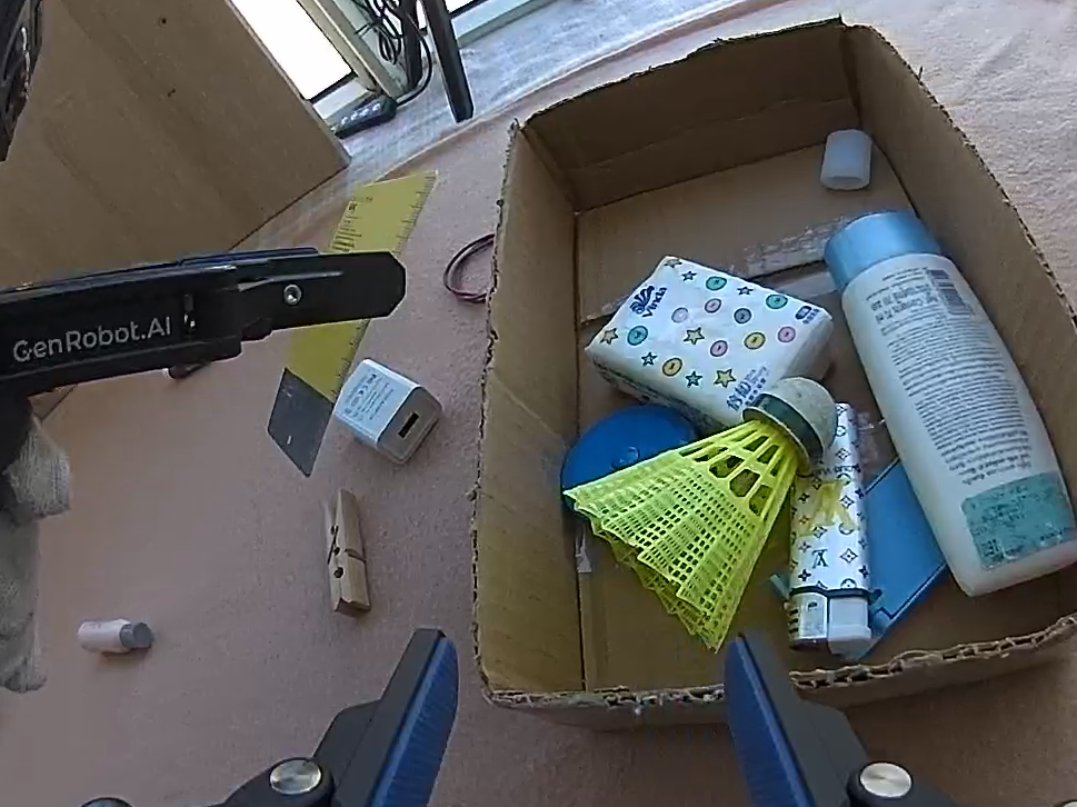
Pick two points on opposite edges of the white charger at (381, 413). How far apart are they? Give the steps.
Physical span ≈ 3.5 cm
Edge pixels: (362, 441), (407, 378)
Span in pixels = √((407 − 362)² + (441 − 378)²) = 77 px
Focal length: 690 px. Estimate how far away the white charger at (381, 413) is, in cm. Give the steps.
Depth = focal length × physical span ÷ span in pixels = 690 × 3.5 ÷ 77 = 31.4 cm
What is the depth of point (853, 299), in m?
0.215
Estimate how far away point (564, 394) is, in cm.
26.6
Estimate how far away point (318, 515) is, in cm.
32.0
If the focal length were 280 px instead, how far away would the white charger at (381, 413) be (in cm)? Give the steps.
Depth = focal length × physical span ÷ span in pixels = 280 × 3.5 ÷ 77 = 12.7 cm
